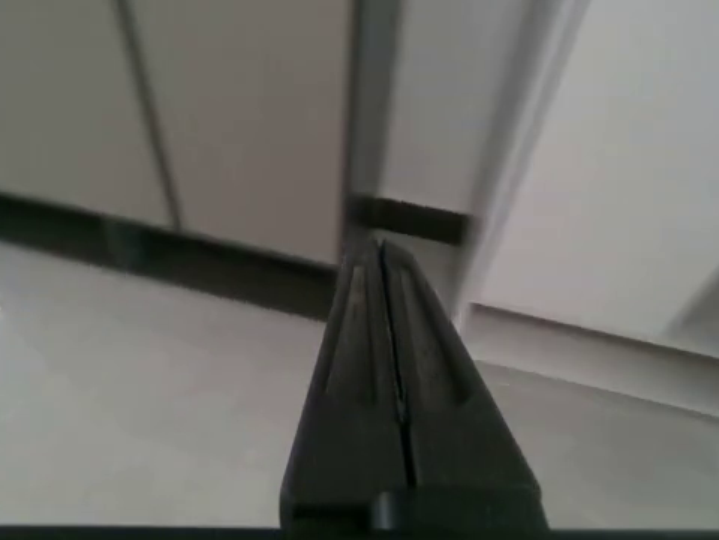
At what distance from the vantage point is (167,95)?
0.624 m

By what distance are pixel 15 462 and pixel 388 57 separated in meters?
0.835

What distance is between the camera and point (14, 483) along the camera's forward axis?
2.244ft

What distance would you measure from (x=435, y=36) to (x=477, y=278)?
0.403 m

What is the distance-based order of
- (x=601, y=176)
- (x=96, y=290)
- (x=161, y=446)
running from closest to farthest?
(x=601, y=176) → (x=161, y=446) → (x=96, y=290)

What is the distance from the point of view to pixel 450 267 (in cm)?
103.9

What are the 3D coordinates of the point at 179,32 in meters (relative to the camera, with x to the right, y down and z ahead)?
(-0.209, -0.275, 0.560)

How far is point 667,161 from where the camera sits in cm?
54.1

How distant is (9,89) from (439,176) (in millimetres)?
734

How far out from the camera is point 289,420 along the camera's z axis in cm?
77.2

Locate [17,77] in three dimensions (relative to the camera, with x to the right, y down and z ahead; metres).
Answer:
(-0.476, -0.268, 0.660)

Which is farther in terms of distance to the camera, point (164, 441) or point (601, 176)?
point (164, 441)

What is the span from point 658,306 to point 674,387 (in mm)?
234

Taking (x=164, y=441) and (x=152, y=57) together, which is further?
(x=164, y=441)

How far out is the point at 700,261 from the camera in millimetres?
624

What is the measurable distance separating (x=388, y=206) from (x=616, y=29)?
0.631m

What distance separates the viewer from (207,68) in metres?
0.585

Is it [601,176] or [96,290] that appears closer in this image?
[601,176]

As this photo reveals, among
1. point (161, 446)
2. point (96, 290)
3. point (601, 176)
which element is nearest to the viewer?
point (601, 176)

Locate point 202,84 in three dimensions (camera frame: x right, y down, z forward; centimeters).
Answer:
(-19.4, -22.9, 60.2)

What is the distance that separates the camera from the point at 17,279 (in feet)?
2.998

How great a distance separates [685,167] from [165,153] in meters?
0.652

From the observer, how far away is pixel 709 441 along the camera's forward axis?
80.4 centimetres
